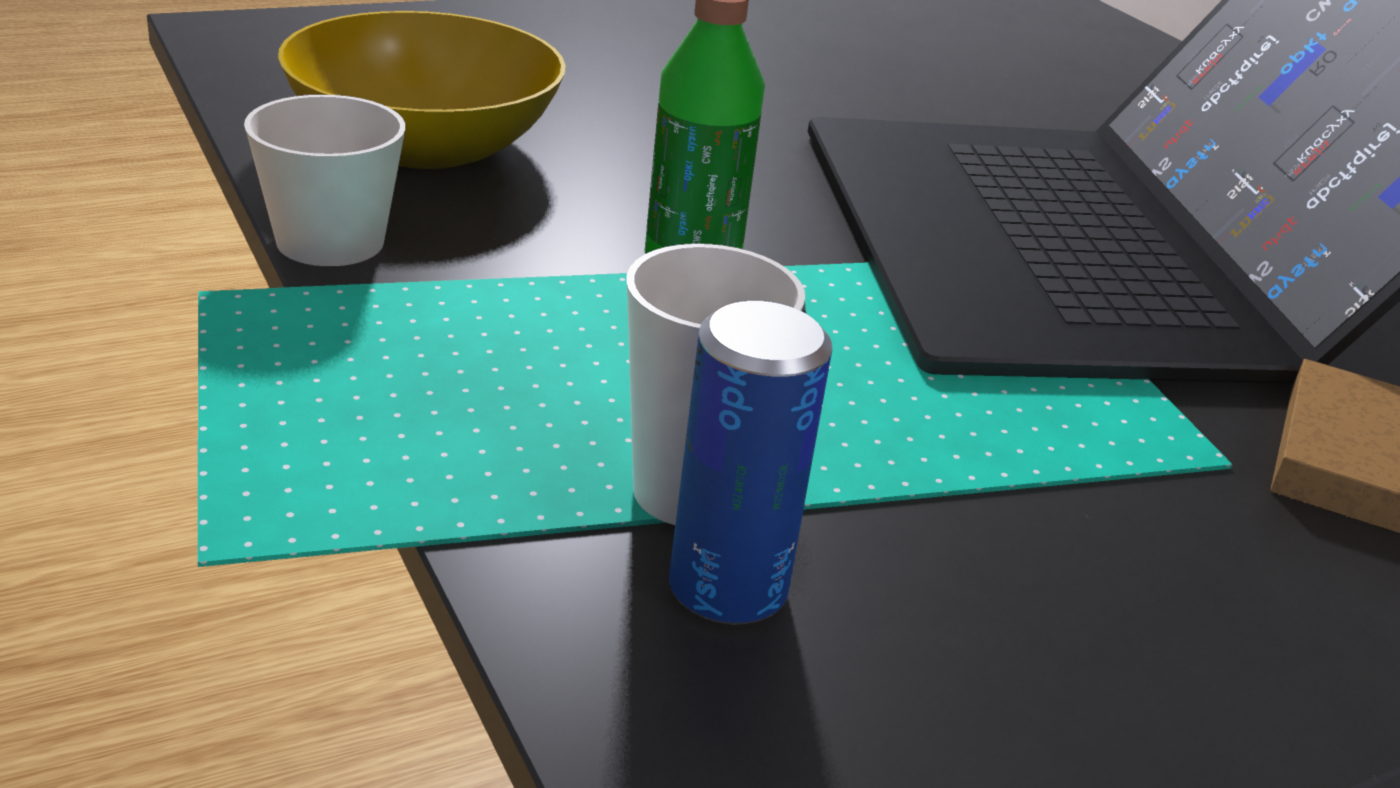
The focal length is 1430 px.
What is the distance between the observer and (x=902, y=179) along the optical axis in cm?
99.9

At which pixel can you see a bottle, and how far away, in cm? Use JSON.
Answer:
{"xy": [706, 133], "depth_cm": 81.9}

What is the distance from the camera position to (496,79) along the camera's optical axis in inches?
40.98

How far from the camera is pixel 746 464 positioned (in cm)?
56.2

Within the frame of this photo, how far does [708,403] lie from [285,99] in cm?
42.3

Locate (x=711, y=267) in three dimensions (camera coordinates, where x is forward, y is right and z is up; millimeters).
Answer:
(659, 5, 58)

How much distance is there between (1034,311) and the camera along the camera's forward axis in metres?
0.853

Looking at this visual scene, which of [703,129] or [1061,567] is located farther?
[703,129]

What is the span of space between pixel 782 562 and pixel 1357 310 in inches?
16.83

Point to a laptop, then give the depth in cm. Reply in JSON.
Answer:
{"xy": [1152, 211], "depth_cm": 99.8}

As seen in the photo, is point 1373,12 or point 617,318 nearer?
point 617,318

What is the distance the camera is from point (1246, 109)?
3.240 feet

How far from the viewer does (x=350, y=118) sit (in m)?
0.864

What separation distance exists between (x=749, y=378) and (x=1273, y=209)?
526 millimetres

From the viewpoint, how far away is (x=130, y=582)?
1.759m

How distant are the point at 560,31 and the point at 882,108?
0.951ft

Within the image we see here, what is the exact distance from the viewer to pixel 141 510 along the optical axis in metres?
1.877

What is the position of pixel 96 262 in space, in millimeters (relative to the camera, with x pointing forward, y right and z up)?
(2407, -1019, 222)

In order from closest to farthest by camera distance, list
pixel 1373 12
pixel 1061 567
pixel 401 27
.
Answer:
pixel 1061 567 → pixel 1373 12 → pixel 401 27
